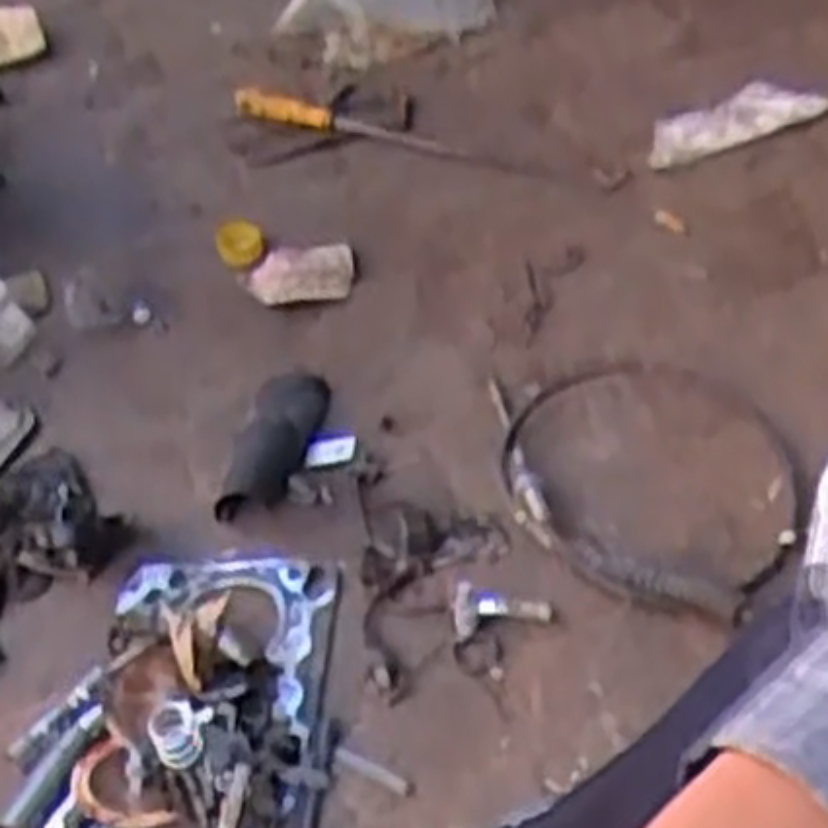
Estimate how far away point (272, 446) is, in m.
1.06
